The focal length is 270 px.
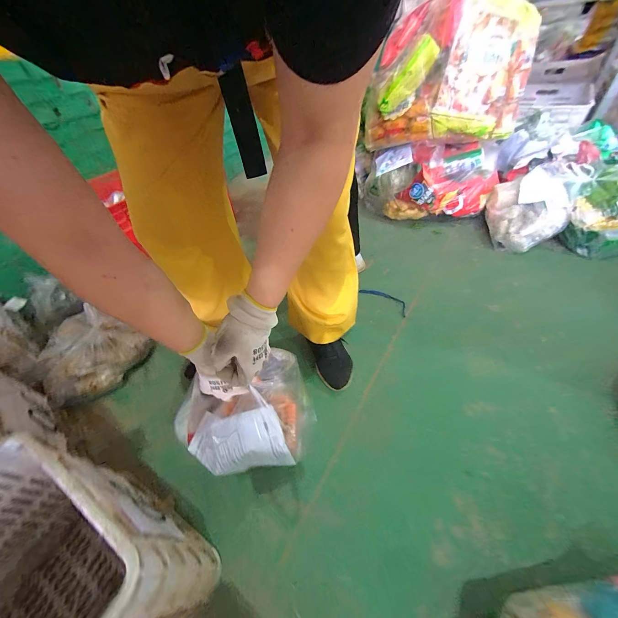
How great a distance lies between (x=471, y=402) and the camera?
24.98 inches

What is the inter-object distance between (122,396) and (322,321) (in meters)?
0.604

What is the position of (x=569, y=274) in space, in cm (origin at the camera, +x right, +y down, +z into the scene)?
(91.3, -11.9, 93.0)

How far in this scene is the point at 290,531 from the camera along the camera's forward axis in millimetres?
504

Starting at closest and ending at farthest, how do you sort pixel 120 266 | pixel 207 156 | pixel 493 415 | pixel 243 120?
pixel 120 266
pixel 243 120
pixel 207 156
pixel 493 415

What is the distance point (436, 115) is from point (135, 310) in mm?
1022

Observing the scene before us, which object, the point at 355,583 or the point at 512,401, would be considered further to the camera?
the point at 512,401

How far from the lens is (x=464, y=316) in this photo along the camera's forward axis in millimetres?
804

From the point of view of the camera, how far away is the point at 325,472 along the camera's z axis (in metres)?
0.582

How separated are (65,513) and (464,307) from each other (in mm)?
1085

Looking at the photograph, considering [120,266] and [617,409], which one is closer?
[120,266]

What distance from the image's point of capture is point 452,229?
1112 millimetres

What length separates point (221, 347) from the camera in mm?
317

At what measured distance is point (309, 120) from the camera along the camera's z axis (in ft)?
0.770

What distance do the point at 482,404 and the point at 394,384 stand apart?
20.1 cm

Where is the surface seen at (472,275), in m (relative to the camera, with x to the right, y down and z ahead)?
(0.570, -0.116, 0.927)

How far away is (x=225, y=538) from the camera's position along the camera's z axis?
0.510 metres

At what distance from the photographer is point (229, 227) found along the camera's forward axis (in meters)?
0.549

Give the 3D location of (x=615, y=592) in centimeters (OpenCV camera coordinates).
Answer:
(40.6, 37.5, 35.1)

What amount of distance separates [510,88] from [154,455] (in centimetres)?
145.1

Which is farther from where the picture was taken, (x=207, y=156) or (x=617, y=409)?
(x=617, y=409)

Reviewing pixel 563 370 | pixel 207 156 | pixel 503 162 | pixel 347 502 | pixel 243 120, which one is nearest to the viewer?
pixel 243 120

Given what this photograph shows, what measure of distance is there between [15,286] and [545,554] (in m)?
1.542
